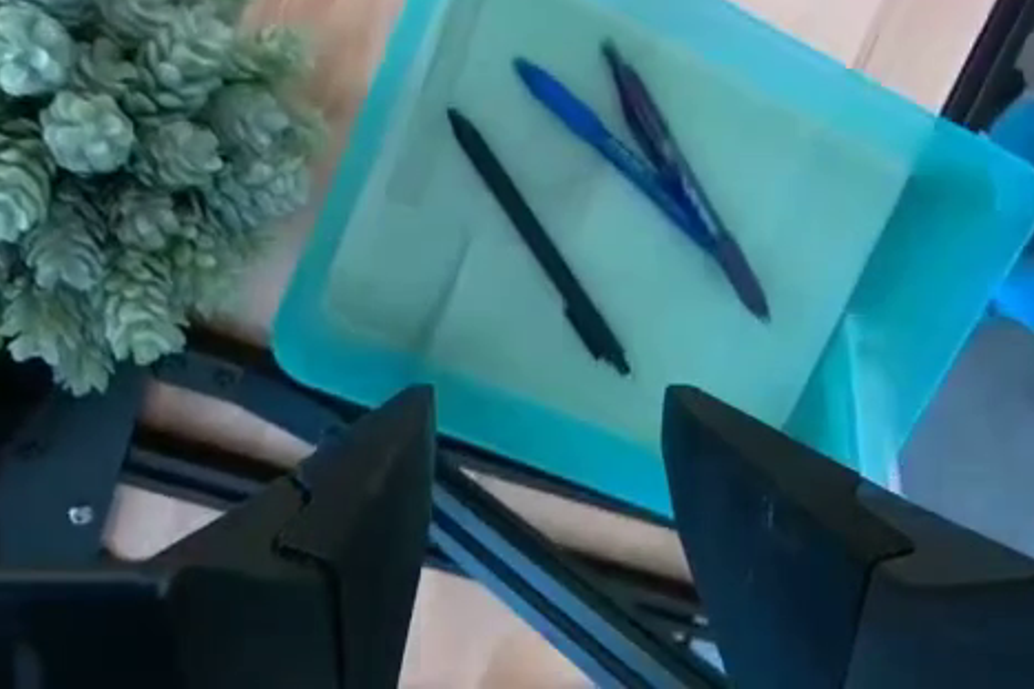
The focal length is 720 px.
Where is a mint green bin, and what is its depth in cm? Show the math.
Pixel: (882, 209)
Opposite edges: (361, 115), (954, 356)
Apparent size = √((954 - 361)² + (356 - 115)²) = 640 px
True size ≈ 27.7 cm
Distance = focal length · true size / apparent size = 720 · 27.7 / 640 = 31.2 cm
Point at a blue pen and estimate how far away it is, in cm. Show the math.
Pixel: (552, 94)
Opposite edges: (515, 60), (714, 239)
Apparent size = √((714 - 515)² + (239 - 60)²) = 268 px
True size ≈ 12.1 cm
Distance = focal length · true size / apparent size = 720 · 12.1 / 268 = 32.5 cm
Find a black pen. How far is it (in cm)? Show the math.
Pixel: (587, 322)
Opposite edges: (447, 110), (622, 374)
Apparent size = √((622 - 447)² + (374 - 110)²) = 317 px
True size ≈ 14.9 cm
Distance = focal length · true size / apparent size = 720 · 14.9 / 317 = 33.8 cm
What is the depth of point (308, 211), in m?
0.316
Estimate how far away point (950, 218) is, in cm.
31.5
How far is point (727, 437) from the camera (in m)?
0.086
